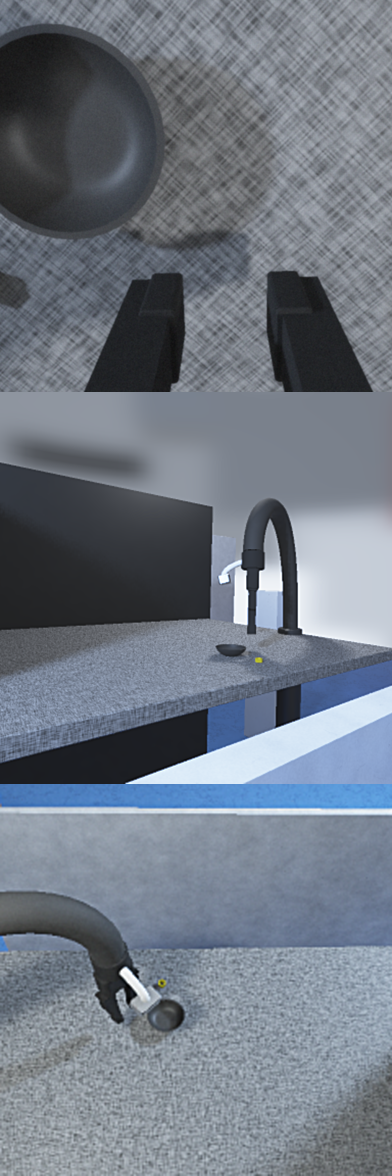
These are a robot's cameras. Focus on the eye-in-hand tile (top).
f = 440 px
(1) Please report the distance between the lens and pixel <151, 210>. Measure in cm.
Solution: Pixel <151, 210> sits about 18.9 cm away.
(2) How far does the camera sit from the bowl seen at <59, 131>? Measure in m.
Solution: The camera is 0.181 m from the bowl seen at <59, 131>.
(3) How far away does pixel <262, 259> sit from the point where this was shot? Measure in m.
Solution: About 0.189 m from the camera.
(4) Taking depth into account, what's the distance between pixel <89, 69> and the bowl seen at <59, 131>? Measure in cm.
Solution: Straight line: 2.9 cm.
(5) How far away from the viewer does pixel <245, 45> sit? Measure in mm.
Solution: Approximately 167 mm.
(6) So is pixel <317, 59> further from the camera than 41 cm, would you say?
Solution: No
